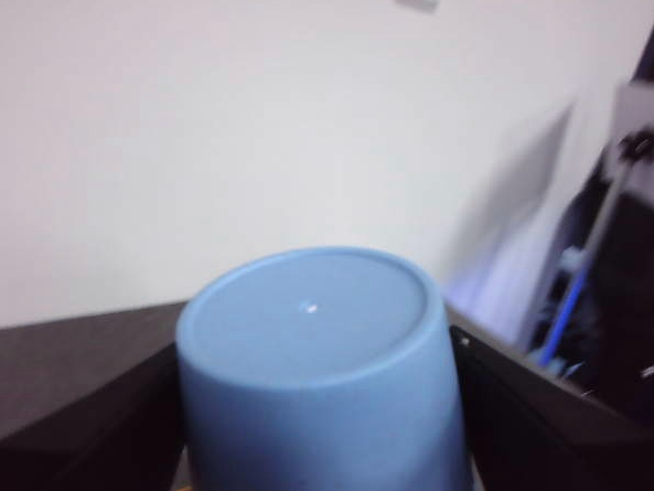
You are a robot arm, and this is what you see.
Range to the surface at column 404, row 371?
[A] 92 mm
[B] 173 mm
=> A
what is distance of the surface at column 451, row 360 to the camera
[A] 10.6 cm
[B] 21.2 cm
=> A
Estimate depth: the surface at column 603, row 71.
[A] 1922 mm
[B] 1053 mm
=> B
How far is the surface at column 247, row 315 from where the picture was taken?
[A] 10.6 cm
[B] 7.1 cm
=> A
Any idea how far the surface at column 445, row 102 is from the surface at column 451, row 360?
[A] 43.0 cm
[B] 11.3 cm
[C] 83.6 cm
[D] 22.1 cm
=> C
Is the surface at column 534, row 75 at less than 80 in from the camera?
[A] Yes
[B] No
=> A
